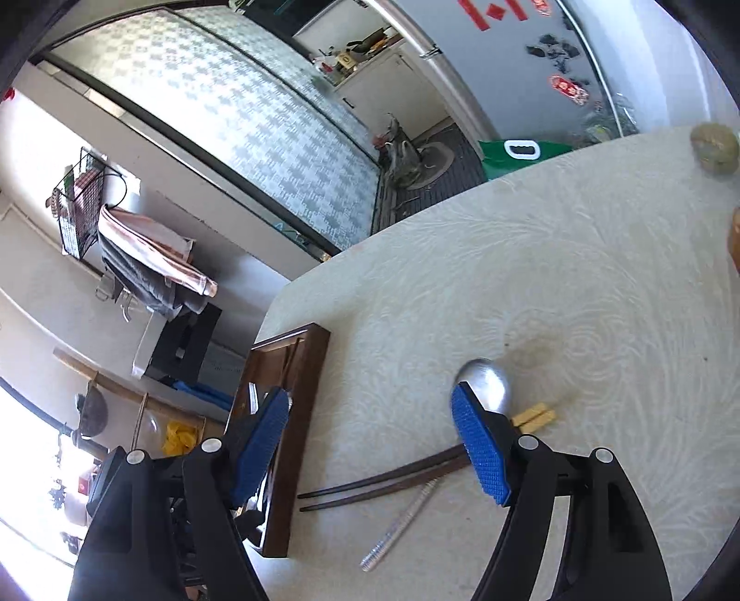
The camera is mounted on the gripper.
Input: Give the depth of the surface at (566, 298) relative to the camera.
Output: From the lens, the surface at (566, 298) is about 16.3 cm away.
Input: Hey, which is nearer the camera, the surface at (151, 234) or the surface at (161, 451)?
Output: Of the surface at (151, 234) and the surface at (161, 451), the one in front from the camera's view is the surface at (151, 234).
Input: Could you figure out which of the surface at (545, 465) and the surface at (509, 413) is farther away?
Output: Ranking the surface at (545, 465) and the surface at (509, 413) by depth, the farther comes out as the surface at (509, 413).
Input: How much distance separates the camera from the surface at (181, 364)?
Output: In camera coordinates, the surface at (181, 364) has a depth of 83.8 cm.
